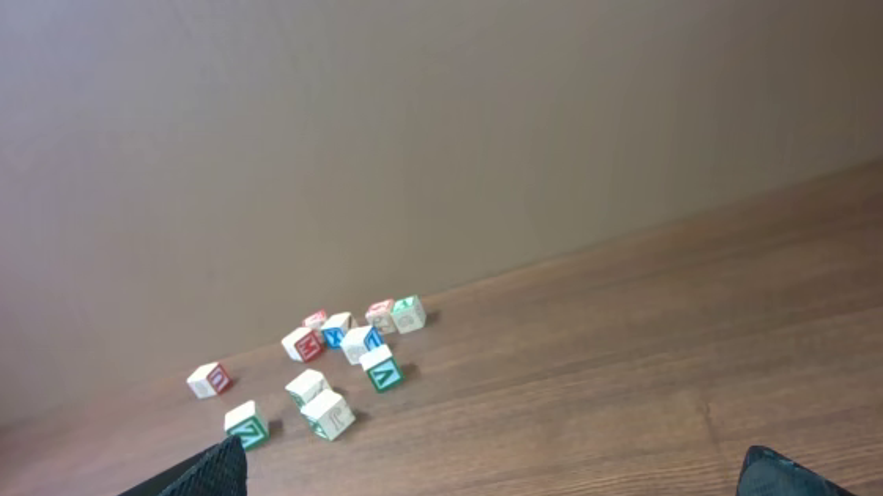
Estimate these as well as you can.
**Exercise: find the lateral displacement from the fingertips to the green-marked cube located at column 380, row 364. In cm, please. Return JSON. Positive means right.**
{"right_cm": -11.3}

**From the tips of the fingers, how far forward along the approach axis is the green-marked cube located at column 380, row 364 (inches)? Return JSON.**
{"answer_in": 13.7}

